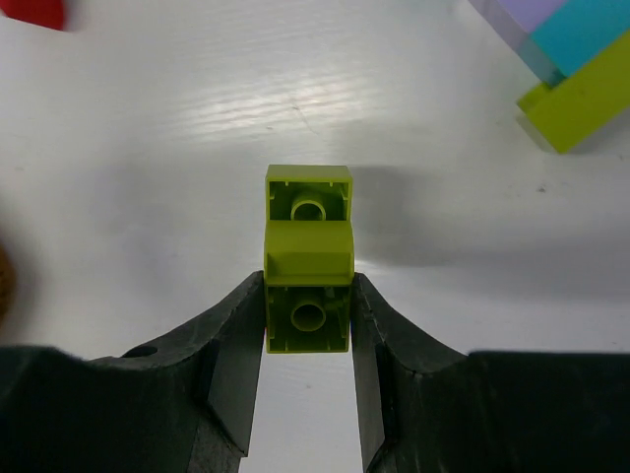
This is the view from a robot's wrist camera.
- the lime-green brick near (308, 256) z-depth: 0.134 m
